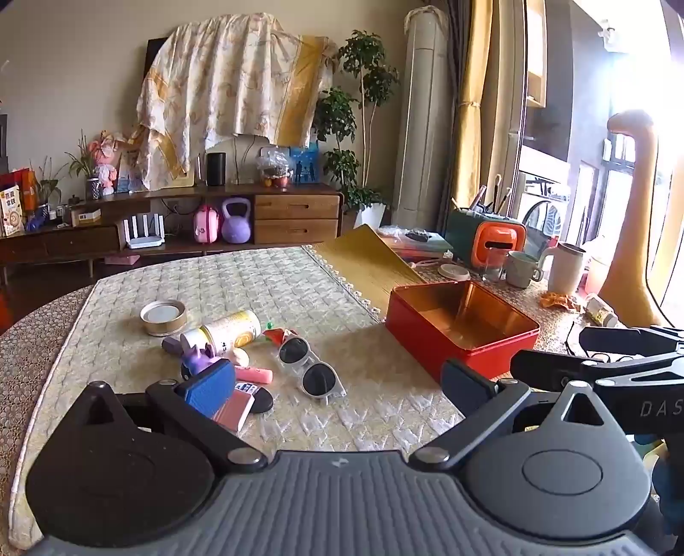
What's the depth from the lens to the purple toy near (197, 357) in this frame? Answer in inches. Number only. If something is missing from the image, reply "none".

12.7

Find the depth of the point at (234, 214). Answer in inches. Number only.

70.1

